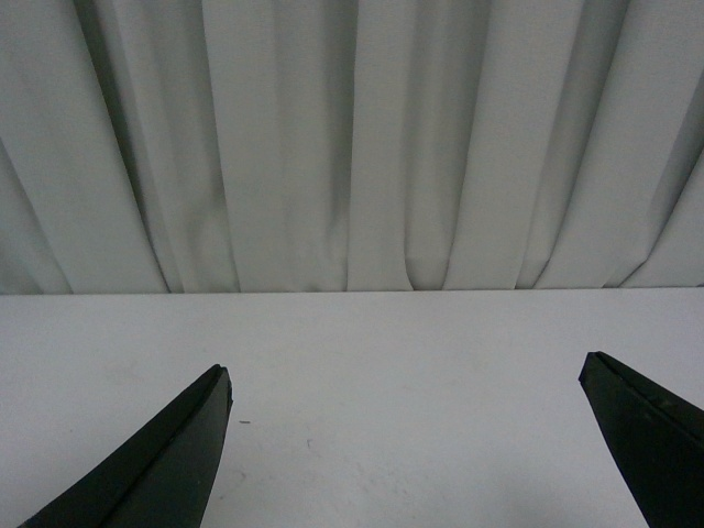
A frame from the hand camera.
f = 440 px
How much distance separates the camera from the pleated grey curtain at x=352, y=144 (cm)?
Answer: 46.6cm
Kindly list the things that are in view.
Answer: Curtain, pale flat surface, two gripper fingers
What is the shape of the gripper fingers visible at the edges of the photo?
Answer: Tapered and wedge-like
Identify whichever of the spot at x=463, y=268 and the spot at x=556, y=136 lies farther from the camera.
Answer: the spot at x=463, y=268
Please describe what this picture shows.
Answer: The picture shows a pale, lightly marked flat surface in front of a pleated grey curtain, with two dark gripper fingers reaching in from the lower corners.
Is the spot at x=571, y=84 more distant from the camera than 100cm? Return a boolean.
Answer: false
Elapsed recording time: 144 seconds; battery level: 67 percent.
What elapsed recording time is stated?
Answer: The stated elapsed recording time is 144 seconds.
